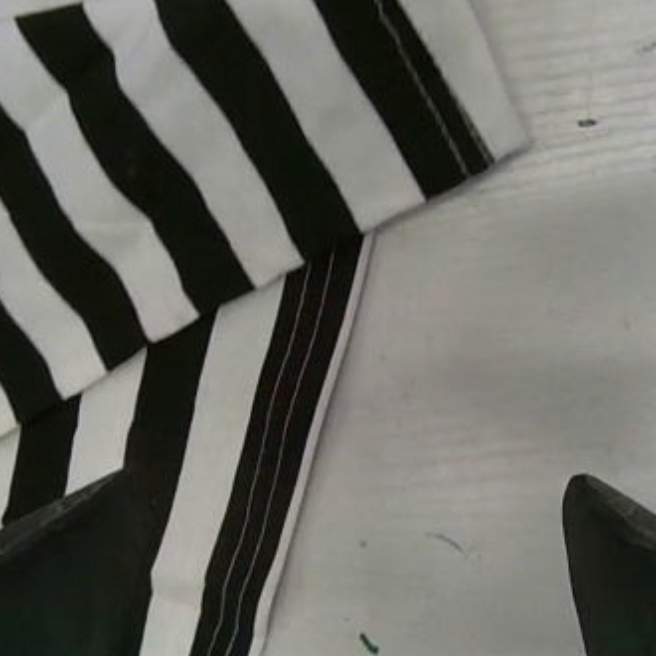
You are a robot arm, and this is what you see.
- the striped cloth located at <60, 241> ahead of fingertips along the tool axis: 10 centimetres
- sideways alignment to the striped cloth located at <60, 241>: 9 centimetres to the left
